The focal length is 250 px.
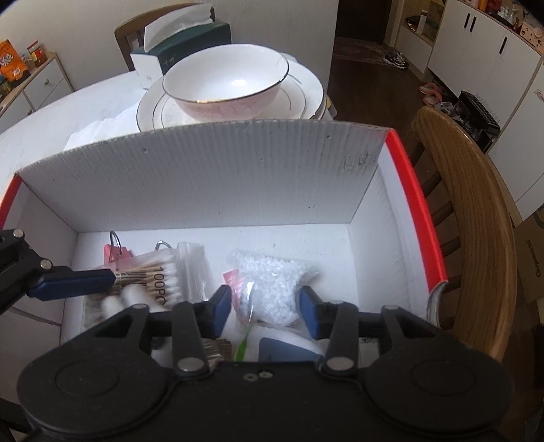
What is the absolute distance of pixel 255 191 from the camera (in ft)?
0.566

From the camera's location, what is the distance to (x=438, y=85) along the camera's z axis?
1.555m

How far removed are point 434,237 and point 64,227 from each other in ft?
0.953

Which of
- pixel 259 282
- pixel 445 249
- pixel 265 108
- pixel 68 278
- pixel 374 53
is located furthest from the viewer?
pixel 374 53

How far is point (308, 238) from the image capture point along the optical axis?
8.18 inches

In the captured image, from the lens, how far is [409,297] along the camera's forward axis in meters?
0.104

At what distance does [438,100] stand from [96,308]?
227.6cm

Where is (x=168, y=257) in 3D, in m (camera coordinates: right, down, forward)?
(-0.074, 0.019, 0.181)

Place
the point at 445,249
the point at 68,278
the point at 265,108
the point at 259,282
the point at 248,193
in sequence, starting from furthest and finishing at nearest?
the point at 445,249, the point at 265,108, the point at 248,193, the point at 259,282, the point at 68,278

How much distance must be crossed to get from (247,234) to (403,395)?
7.03 inches

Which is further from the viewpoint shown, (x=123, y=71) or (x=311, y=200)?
(x=123, y=71)

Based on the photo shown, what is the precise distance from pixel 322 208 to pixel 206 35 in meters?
0.327

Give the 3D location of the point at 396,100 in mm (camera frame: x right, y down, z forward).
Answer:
(967, -979, 1523)

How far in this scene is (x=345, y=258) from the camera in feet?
0.654

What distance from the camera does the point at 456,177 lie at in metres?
0.258

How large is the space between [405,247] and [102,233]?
25.3 cm

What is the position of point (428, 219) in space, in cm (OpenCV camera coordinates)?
(7.1, -0.6, 9.5)

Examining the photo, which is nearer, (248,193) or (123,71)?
(248,193)

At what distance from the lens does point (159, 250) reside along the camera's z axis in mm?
189

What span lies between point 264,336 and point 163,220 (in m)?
0.128

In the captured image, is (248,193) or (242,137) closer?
(242,137)

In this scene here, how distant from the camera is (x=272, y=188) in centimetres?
17.0

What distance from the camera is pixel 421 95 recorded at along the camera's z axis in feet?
5.242
